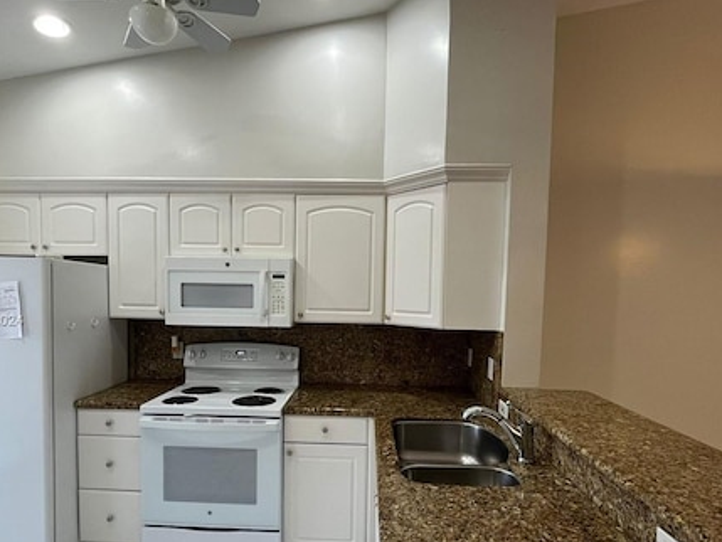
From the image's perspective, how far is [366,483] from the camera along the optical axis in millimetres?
2296

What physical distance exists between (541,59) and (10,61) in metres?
2.87

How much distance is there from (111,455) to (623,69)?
3.62 metres

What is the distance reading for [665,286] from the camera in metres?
2.71

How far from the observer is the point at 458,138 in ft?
7.41

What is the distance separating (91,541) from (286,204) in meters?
2.21

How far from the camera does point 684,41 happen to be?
9.13 ft

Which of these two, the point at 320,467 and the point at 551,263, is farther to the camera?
the point at 551,263

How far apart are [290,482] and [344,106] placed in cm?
216

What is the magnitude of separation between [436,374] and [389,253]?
2.87 ft

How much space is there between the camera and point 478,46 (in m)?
2.28

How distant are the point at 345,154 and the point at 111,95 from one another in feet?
4.85

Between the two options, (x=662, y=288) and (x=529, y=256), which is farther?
(x=662, y=288)

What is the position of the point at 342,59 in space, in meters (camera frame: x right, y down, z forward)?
(-0.12, -1.21, 2.77)

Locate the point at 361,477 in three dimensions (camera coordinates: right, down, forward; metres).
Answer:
(0.00, 1.11, 2.29)

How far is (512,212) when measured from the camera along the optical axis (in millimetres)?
2231

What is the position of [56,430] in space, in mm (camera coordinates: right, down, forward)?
(-1585, 831, 2192)

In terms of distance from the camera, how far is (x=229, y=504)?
2.24 meters

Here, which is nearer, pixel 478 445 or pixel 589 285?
pixel 478 445

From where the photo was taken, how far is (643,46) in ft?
9.12

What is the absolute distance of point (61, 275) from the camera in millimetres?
2286
